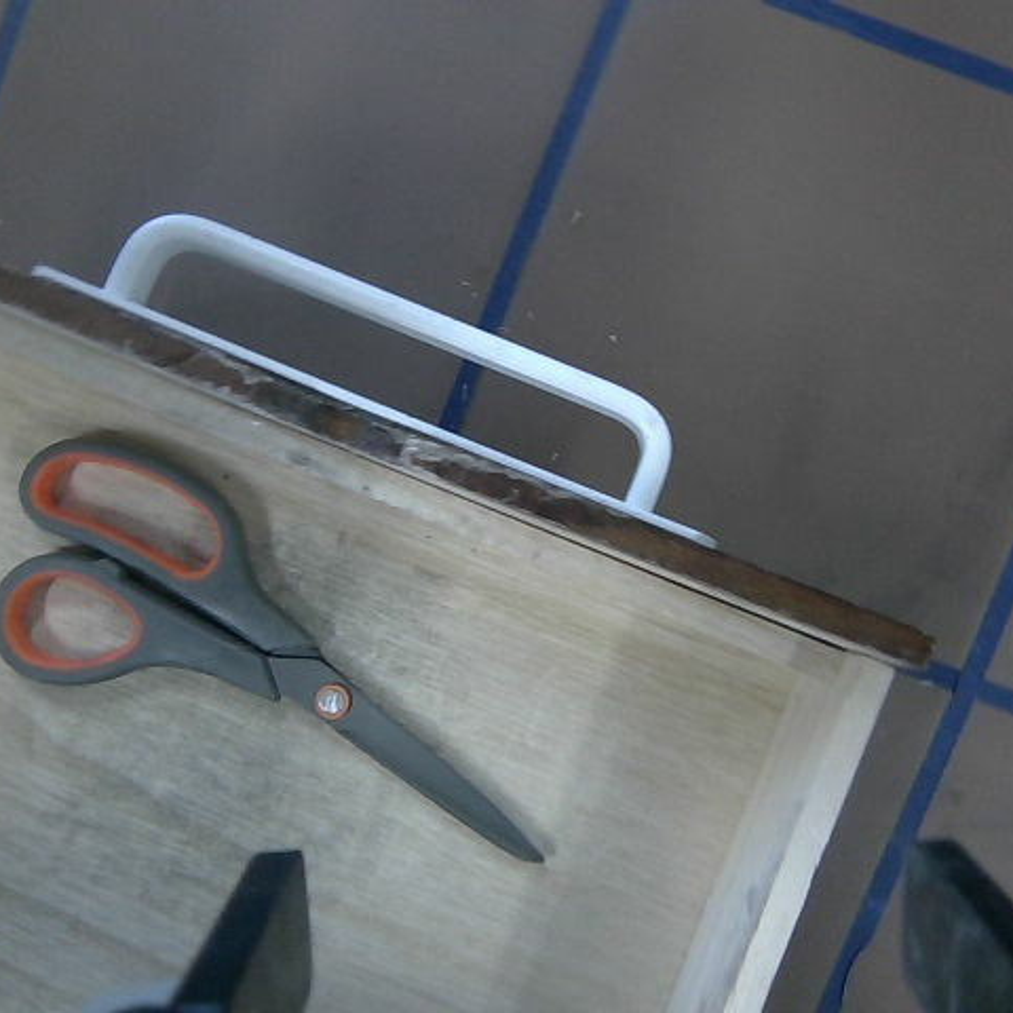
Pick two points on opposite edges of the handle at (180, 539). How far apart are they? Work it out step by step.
True span: about 3.3 cm
Edge pixels: (157, 582), (209, 488)
Span in pixels = sqrt((209 - 157)^2 + (582 - 488)^2) = 107 px
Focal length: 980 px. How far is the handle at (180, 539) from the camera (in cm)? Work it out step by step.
Distance from the camera = focal length * true span / span in pixels = 980 * 3.3 / 107 = 30.2 cm
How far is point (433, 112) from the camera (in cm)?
40.9
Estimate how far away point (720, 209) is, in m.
0.405
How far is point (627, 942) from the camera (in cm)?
30.0
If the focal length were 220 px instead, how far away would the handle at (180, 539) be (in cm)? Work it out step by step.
Distance from the camera = focal length * true span / span in pixels = 220 * 3.3 / 107 = 6.8 cm
